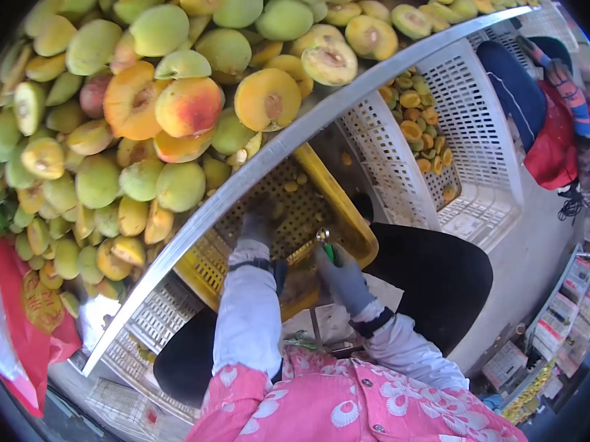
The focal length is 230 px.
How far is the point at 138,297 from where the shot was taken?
0.787ft

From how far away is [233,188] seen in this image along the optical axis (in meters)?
0.21

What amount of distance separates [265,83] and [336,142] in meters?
0.47

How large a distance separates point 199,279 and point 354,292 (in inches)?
12.37

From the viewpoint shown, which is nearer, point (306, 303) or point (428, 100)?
point (306, 303)

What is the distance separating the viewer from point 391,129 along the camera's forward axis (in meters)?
0.36

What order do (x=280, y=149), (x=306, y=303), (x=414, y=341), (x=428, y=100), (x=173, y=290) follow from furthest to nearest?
(x=173, y=290) > (x=428, y=100) > (x=306, y=303) > (x=414, y=341) > (x=280, y=149)

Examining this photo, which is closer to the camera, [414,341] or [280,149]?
[280,149]

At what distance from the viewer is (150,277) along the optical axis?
0.760 ft

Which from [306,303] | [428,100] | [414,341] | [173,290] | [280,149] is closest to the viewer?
[280,149]

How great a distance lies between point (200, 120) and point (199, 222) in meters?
0.10

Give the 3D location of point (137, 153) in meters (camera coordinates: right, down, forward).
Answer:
(-0.174, -0.077, 0.200)

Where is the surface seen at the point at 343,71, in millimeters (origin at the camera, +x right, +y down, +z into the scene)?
(46, -145, 181)

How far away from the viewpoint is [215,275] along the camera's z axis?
50.8 centimetres

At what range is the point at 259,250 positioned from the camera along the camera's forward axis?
41.3cm

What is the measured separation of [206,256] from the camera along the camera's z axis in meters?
0.53

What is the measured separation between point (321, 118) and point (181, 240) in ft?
0.62

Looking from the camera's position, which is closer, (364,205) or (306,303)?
(306,303)

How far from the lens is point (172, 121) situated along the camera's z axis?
0.16m

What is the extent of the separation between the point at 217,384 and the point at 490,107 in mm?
787

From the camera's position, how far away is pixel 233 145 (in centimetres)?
22.6

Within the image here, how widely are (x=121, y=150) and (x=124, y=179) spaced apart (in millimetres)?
38

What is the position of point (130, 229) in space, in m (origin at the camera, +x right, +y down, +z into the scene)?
(-0.193, 0.007, 0.215)
